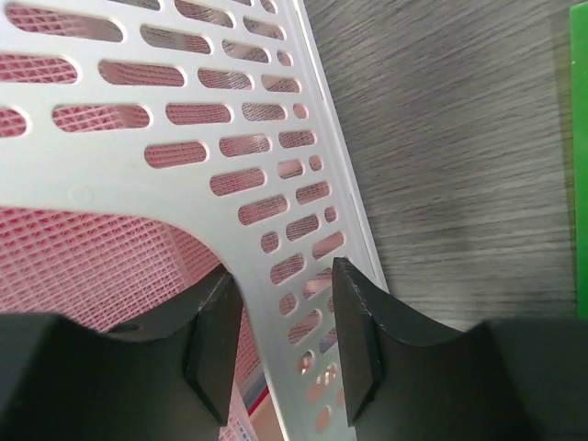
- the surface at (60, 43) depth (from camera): 0.087 m.
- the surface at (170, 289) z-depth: 0.190 m.
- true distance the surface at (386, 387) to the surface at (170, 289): 0.149 m.
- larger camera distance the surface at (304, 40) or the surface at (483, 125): The surface at (304, 40).
